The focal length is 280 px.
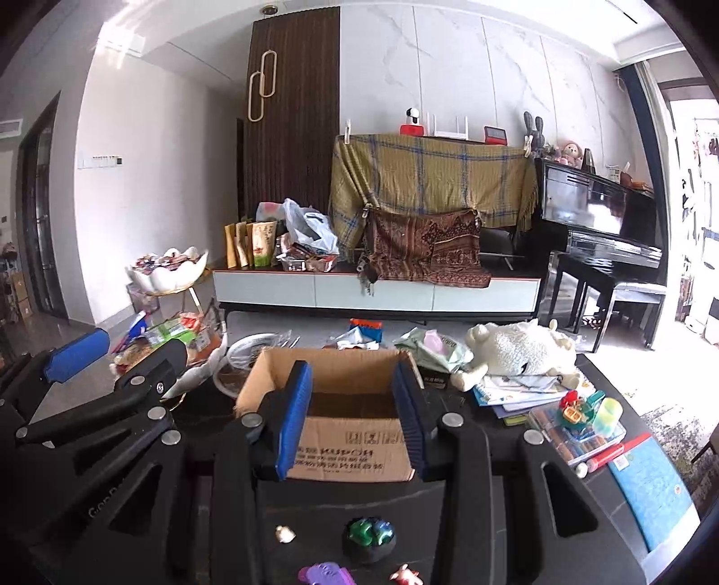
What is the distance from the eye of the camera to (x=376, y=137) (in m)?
1.405

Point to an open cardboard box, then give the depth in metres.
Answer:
[351,445], 0.299 metres

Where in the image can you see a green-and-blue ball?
(370, 531)

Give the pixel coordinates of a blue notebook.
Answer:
(651, 486)

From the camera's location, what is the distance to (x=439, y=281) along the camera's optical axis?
55.46 inches

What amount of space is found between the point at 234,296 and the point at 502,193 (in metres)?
1.743

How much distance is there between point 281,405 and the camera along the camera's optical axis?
3.39 inches

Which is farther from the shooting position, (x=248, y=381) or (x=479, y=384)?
(x=479, y=384)

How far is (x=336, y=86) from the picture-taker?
144.1cm

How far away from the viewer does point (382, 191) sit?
4.925 feet

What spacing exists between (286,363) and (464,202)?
4.703ft

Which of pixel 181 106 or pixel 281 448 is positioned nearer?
pixel 281 448

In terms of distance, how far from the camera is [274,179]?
1.704 m

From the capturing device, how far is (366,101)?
4.837 feet

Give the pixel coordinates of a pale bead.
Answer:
(285,534)

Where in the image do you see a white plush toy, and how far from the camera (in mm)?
(521, 349), 478 mm

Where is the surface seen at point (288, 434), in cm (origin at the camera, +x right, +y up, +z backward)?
(-2.0, -4.4, -7.7)

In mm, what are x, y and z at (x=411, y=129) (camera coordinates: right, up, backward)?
(348, 950, -1375)

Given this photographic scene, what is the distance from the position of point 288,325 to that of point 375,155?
45.13 inches

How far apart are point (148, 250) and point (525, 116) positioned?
3.267 m

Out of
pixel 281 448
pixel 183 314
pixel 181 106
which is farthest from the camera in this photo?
pixel 181 106

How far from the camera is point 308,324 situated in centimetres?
166.4
